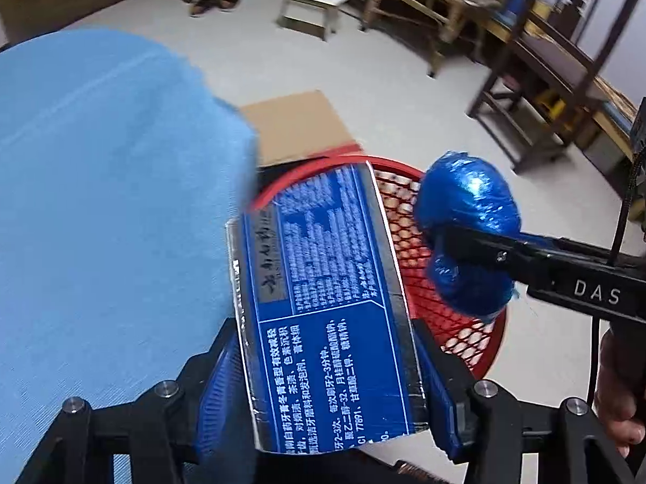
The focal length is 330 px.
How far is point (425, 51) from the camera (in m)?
1.529
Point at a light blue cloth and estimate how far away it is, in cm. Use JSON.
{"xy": [68, 190], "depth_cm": 20.4}
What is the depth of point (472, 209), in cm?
18.9
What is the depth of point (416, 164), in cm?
110.4
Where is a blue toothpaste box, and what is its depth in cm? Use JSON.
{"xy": [328, 351], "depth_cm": 10.0}
